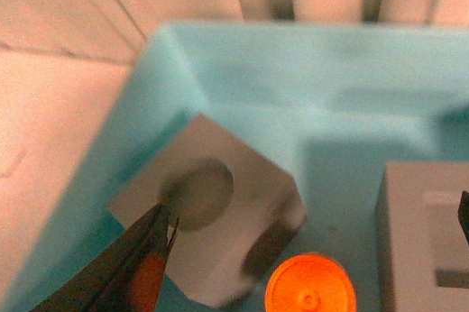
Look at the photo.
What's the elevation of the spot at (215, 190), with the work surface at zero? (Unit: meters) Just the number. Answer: 0.082
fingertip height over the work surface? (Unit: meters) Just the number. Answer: 0.193
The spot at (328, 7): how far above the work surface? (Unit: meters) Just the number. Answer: 0.104
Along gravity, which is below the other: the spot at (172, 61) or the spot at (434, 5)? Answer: spot at (172, 61)
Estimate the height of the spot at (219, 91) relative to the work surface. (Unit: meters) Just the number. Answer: 0.023
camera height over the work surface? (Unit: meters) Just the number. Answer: 0.290
